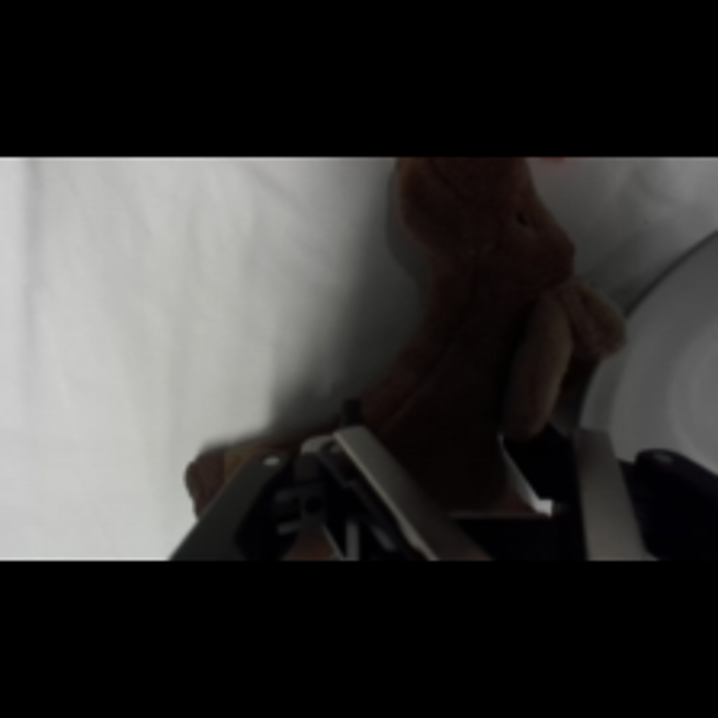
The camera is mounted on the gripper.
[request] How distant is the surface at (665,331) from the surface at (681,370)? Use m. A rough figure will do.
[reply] 0.02 m
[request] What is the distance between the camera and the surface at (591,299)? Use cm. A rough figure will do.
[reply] 13 cm
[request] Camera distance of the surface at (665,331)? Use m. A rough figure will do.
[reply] 0.16 m
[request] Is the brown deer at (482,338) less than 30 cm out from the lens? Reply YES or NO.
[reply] YES
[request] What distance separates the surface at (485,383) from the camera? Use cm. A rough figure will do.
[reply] 13 cm
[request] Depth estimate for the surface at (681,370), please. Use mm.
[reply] 164 mm
